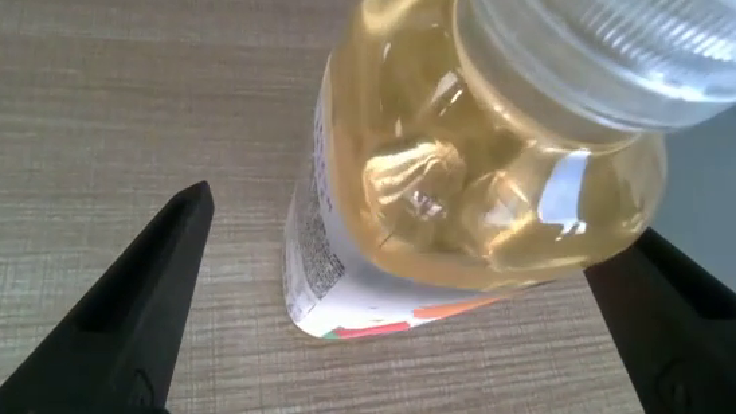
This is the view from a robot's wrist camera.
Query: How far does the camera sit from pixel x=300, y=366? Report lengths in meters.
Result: 0.185m
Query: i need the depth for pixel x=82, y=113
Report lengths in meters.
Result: 0.203m
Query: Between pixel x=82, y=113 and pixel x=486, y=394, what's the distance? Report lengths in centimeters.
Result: 23.5cm
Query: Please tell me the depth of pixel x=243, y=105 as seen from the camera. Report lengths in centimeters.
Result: 22.9cm
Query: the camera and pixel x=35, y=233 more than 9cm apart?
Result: yes
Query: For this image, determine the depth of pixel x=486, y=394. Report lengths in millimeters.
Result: 203mm
